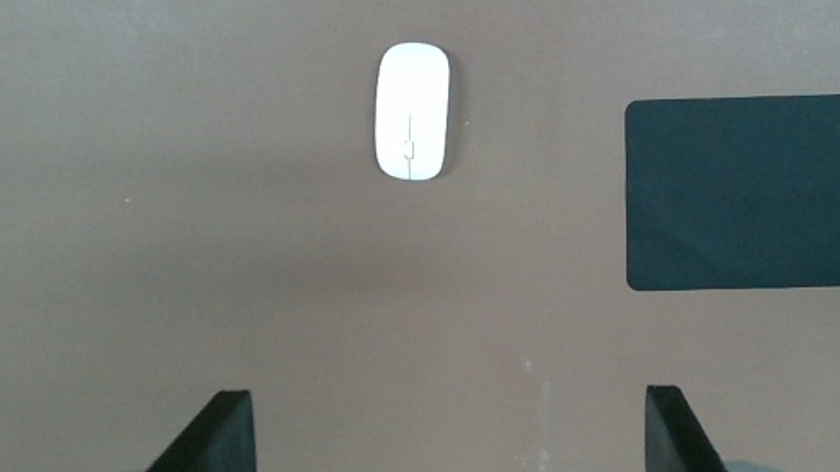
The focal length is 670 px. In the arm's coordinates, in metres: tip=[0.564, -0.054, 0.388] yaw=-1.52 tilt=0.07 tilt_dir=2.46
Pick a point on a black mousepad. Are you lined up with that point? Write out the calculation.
Black mousepad: at (755, 190)
Going straight down, the gripper lands at: (505, 156)
Gap right in the picture: about 0.208 m
Gap up in the picture: about -0.032 m
Picture right, in the arm's axes = (cos(yaw), sin(yaw)) = (cos(-1.52), sin(-1.52)) = (0.051, -0.999)
Picture up, in the arm's axes = (-sin(yaw), cos(yaw)) = (0.999, 0.051)
Move = gap right * picture right + gap up * picture up = 0.208 * (0.051, -0.999) + (-0.032) * (0.999, 0.051) = (-0.021, -0.209) m
New position = tip + move = (0.564, -0.054) + (-0.021, -0.209) = (0.543, -0.263) m
Distance to move = sqrt((-0.021)^2 + (-0.209)^2) = 0.210 m
Lined up (within 0.02 m)? 0.210 >= 0.02, so no
